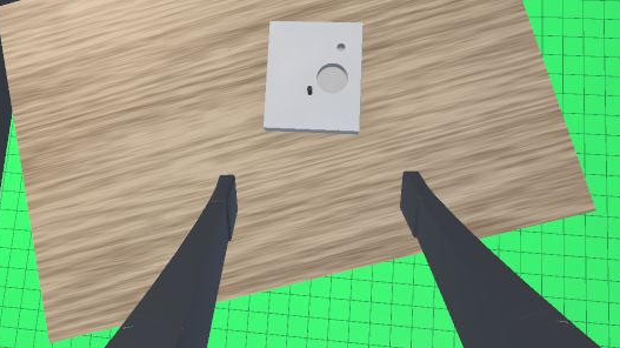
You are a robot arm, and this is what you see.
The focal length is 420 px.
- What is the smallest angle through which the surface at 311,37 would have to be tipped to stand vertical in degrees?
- 90°
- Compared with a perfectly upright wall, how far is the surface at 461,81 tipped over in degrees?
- 90°
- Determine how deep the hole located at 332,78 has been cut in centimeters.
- 1.1 cm
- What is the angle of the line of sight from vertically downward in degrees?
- 4°
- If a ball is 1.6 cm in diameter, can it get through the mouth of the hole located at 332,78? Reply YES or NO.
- YES
